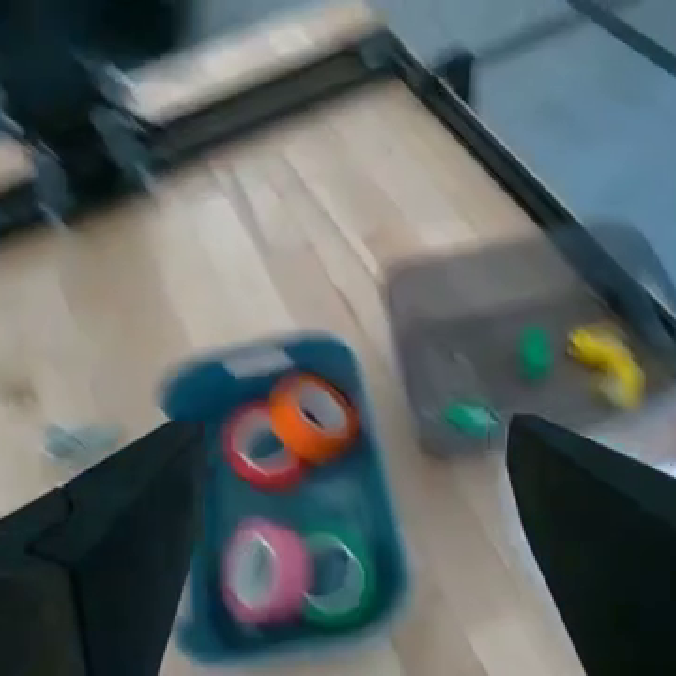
As seen in this image, should the gripper go down or up to line up with the blue bin at 340,494?
down

Will the fingertips go beyond the tape if the gripper is pushed forward 20 inches?
yes

Would moving the gripper ahead by 7.9 inches carry its fingertips past the blue bin at 340,494?
no

